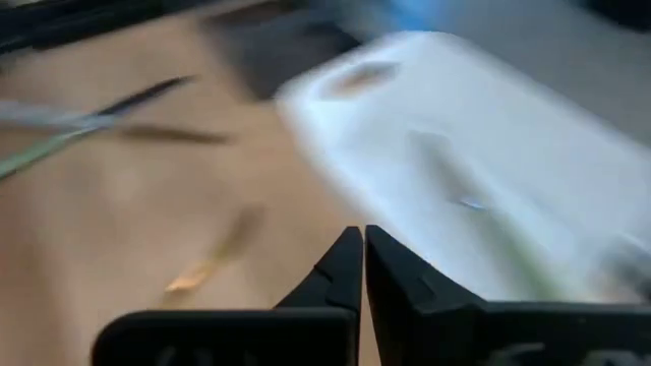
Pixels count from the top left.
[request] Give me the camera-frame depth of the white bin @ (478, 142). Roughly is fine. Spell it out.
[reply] Two hundred sixty-nine millimetres
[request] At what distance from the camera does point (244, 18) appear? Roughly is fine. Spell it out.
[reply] Four hundred twenty-two millimetres
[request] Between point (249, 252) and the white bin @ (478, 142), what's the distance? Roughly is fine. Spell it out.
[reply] Two hundred one millimetres
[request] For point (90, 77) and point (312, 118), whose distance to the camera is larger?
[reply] Point (90, 77)
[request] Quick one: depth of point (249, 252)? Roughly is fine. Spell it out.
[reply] Two hundred forty millimetres
